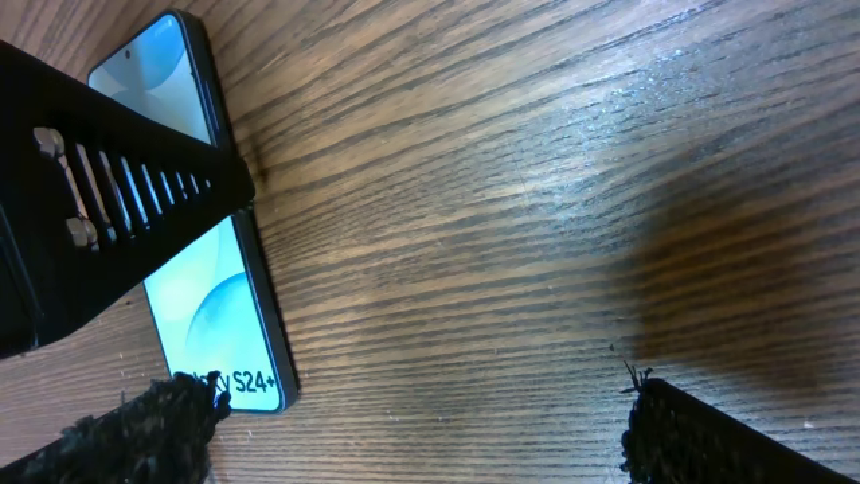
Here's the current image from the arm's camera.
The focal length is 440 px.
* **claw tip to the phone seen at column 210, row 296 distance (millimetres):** 122
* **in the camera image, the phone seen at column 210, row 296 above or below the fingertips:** above
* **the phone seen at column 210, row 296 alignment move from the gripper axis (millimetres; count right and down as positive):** [-89, 24]
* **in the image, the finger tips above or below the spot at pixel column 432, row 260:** below
